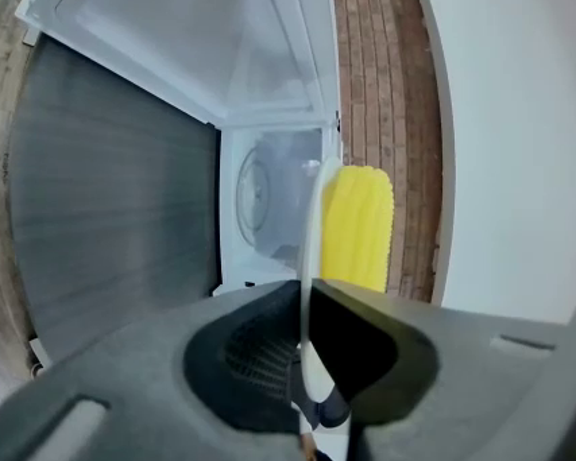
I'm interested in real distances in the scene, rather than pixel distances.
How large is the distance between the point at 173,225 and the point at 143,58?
0.761ft

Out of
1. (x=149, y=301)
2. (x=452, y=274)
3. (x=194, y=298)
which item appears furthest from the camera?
(x=452, y=274)

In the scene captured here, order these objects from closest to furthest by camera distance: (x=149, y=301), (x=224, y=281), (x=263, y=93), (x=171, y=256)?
(x=263, y=93)
(x=149, y=301)
(x=171, y=256)
(x=224, y=281)

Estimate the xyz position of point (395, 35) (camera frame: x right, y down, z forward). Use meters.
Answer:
(0.487, -0.865, 0.576)

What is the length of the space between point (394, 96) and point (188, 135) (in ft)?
2.690

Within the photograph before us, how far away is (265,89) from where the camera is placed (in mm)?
219

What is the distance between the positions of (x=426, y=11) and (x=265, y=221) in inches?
44.36

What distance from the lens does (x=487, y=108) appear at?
1.521ft

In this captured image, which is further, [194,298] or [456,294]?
[456,294]

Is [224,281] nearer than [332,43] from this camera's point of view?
No

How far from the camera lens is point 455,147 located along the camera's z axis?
54.3 cm

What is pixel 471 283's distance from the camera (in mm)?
633

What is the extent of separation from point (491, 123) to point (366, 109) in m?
0.514

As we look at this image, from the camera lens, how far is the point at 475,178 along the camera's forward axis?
0.547m

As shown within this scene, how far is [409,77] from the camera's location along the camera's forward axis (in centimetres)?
62.0

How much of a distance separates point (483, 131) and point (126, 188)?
3.300 feet

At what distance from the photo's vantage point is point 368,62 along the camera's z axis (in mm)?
647

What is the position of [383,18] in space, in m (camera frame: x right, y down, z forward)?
(0.442, -0.977, 0.562)

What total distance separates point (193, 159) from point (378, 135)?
0.718 m

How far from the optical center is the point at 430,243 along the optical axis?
0.761 m

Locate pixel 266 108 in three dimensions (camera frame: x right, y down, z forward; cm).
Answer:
(-3.7, -18.6, 27.6)

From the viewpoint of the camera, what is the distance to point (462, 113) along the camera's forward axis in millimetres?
503

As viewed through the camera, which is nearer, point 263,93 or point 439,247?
point 263,93
